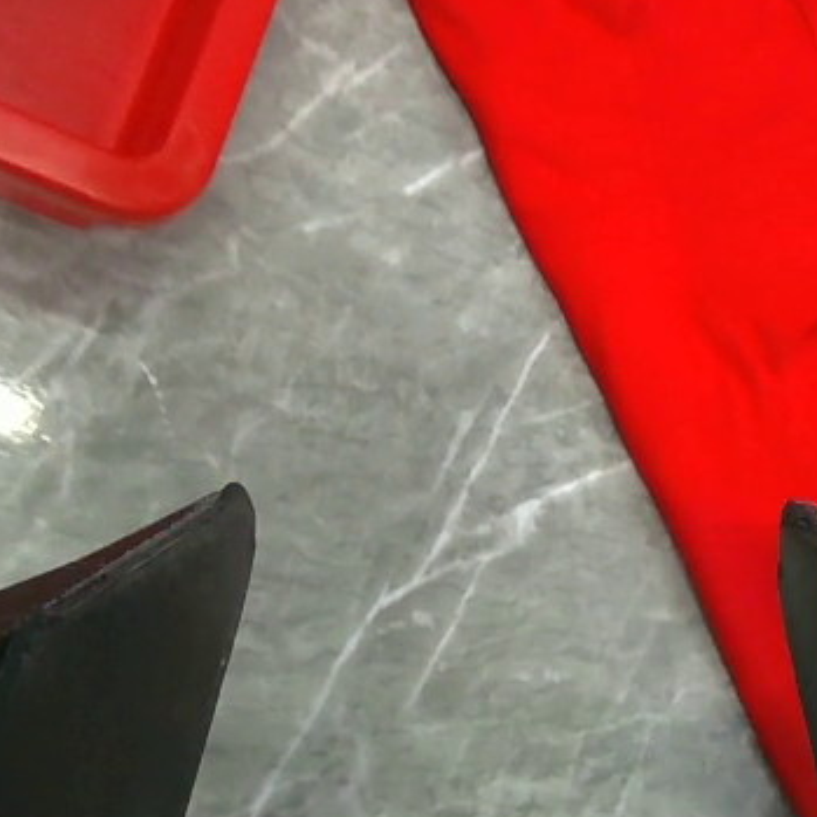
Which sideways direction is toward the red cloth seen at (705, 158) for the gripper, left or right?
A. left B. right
B
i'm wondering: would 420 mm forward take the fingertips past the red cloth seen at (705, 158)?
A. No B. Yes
B
